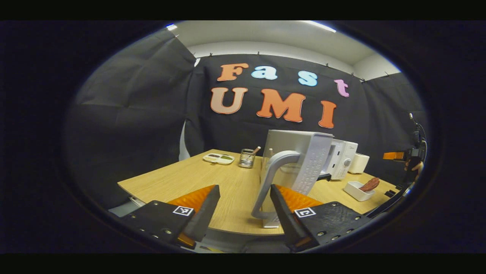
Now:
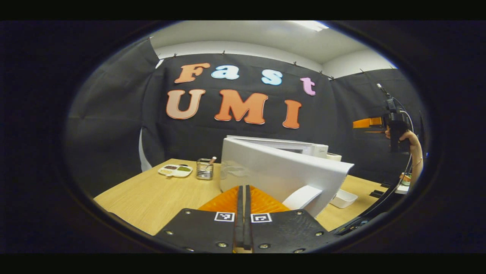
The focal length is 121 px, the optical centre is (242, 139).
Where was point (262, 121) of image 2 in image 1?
[300, 120]
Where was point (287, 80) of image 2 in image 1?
[322, 82]
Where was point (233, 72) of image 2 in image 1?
[271, 72]
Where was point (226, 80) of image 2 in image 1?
[265, 80]
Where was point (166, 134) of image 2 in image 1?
[208, 127]
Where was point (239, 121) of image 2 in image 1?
[279, 119]
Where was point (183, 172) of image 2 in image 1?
[226, 160]
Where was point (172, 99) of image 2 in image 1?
[216, 95]
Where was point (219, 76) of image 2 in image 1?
[259, 76]
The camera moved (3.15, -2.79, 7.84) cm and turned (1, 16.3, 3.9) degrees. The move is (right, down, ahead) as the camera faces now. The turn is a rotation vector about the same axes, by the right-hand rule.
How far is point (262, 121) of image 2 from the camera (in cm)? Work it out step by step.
In image 1: (300, 120)
Lens distortion: too large to triangulate
Estimated depth ≈ 88.0 cm
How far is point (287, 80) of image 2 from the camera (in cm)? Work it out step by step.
In image 1: (322, 82)
Lens distortion: too large to triangulate
Estimated depth ≈ 93.5 cm
